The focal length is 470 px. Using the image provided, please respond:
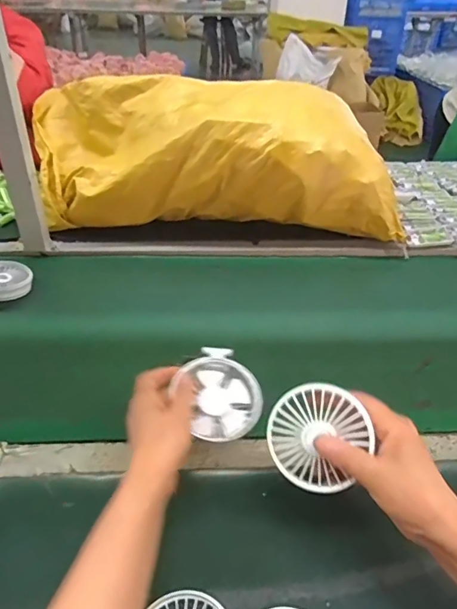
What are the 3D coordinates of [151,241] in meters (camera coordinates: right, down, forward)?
(-0.144, -0.118, 0.875)

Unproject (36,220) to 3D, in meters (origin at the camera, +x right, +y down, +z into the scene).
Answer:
(-0.323, -0.142, 0.790)

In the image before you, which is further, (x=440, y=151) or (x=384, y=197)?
(x=440, y=151)

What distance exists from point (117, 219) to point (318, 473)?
1.965 feet

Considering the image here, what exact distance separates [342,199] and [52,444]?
597 mm

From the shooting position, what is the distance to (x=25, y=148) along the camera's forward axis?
0.723 meters

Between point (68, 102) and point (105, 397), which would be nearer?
point (105, 397)

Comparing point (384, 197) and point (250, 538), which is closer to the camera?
point (250, 538)

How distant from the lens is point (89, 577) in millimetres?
329

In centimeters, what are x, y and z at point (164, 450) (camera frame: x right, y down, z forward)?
(-5.5, 12.8, 41.0)

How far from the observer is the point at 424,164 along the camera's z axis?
1.148m

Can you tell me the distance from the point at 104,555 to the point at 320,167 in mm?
655

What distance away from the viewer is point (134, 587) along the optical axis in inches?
13.57

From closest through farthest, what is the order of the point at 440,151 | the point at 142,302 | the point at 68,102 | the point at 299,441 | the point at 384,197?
the point at 299,441, the point at 142,302, the point at 384,197, the point at 68,102, the point at 440,151

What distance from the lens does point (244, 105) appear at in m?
0.817

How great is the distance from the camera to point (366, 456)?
37.4 cm

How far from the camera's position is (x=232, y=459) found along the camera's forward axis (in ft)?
1.658

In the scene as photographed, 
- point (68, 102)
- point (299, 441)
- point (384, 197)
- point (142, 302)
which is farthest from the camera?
point (68, 102)

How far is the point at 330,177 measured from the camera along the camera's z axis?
0.805 meters

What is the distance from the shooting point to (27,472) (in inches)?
19.30

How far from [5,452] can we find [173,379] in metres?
0.200

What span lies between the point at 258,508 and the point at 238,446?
0.080 metres

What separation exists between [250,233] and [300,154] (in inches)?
7.11
